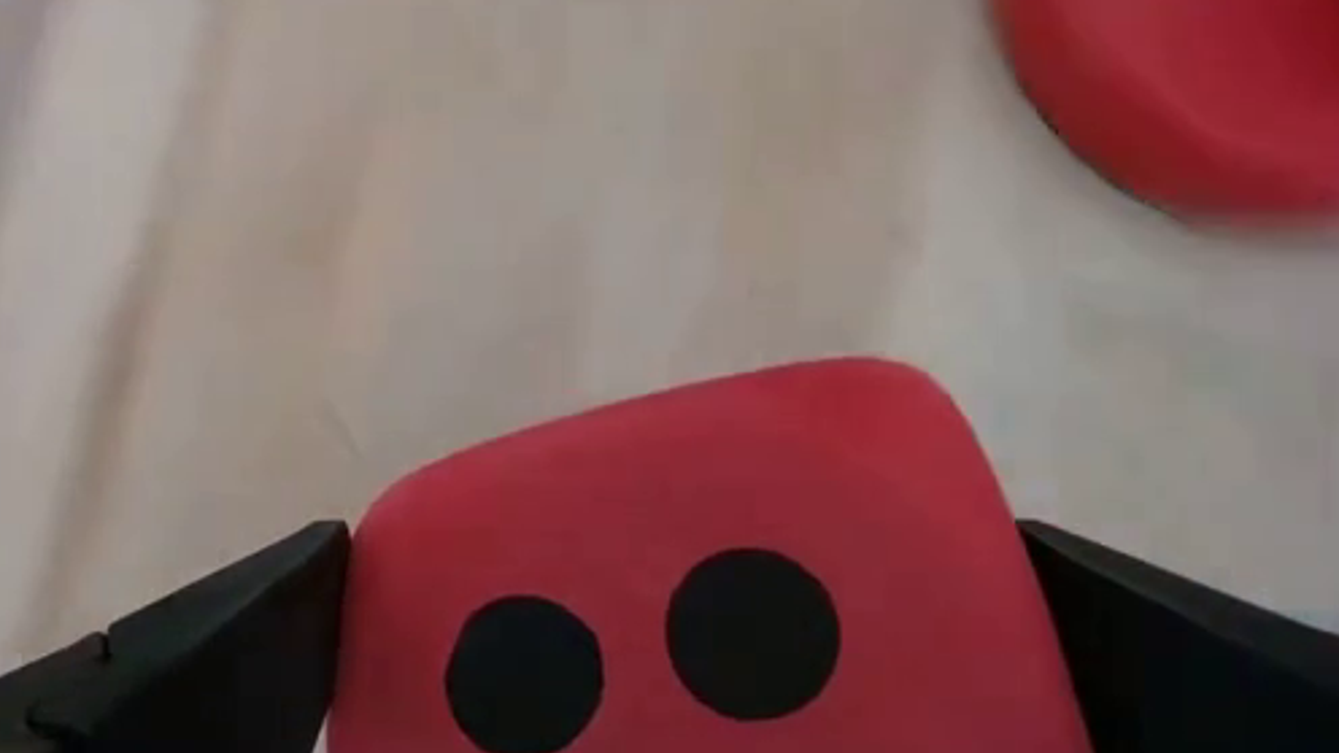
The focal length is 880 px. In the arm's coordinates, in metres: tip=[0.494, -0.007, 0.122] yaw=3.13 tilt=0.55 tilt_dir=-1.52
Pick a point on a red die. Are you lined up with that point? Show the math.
Red die: pixel (705, 678)
Spot straight below the gripper: (681, 559)
Gap right in the picture ≈ 0.001 m
Gap up in the picture ≈ -0.012 m
Picture right, in the arm's axes = (cos(yaw), sin(yaw)) = (cos(3.13), sin(3.13)) = (-1.000, 0.012)
Picture up, in the arm's axes = (-sin(yaw), cos(yaw)) = (-0.012, -1.000)
Move = gap right * picture right + gap up * picture up = 0.001 * (-1.000, 0.012) + (-0.012) * (-0.012, -1.000) = (-0.001, 0.012) m
Goal = tip + move = (0.494, -0.007) + (-0.001, 0.012) = (0.493, 0.005) m
Distance to move = sqrt((-0.001)^2 + 0.012^2) = 0.012 m
Lined up (within 0.02 m)? 0.012 < 0.02, so yes
